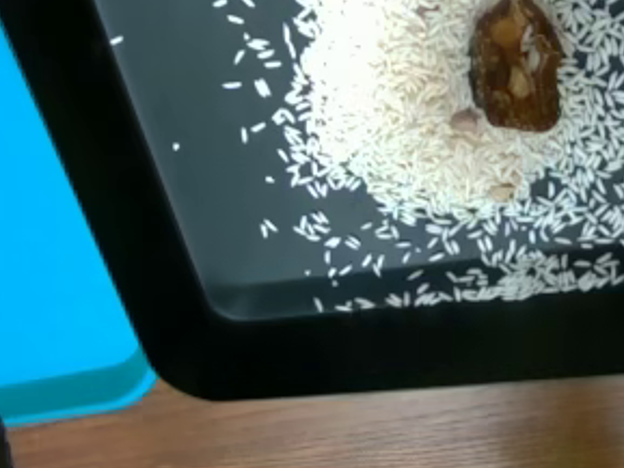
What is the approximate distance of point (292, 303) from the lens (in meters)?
0.30

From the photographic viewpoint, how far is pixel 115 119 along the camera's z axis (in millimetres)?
270

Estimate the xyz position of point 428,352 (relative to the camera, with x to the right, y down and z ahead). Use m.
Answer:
(0.047, 0.047, 0.279)

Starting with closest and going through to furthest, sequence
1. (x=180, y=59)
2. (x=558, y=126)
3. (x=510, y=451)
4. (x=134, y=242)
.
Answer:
(x=558, y=126), (x=180, y=59), (x=134, y=242), (x=510, y=451)

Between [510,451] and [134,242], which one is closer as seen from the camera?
[134,242]

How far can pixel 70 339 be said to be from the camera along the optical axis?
13.56 inches

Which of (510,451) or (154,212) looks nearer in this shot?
(154,212)

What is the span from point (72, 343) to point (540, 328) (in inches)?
8.58

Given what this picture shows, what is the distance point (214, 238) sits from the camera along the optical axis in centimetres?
29.6

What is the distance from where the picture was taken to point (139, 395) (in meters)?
0.33

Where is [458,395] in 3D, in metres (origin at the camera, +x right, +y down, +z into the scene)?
(0.065, 0.071, 0.311)

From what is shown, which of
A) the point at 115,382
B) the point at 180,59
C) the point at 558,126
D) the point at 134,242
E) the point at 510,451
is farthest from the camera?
the point at 115,382

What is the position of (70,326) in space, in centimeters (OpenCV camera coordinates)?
(-11.4, 4.4, 34.0)

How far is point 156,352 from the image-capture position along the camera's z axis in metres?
0.29

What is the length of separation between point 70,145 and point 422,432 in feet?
0.65

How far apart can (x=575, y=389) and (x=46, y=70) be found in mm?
243

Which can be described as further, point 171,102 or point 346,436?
point 346,436

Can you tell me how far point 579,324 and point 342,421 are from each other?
0.12 meters

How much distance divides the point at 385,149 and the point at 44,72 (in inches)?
4.85

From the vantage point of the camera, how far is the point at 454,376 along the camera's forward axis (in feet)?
0.88

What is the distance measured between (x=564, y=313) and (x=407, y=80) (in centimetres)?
11.1

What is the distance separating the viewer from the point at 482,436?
1.047ft

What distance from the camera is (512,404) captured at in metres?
0.31
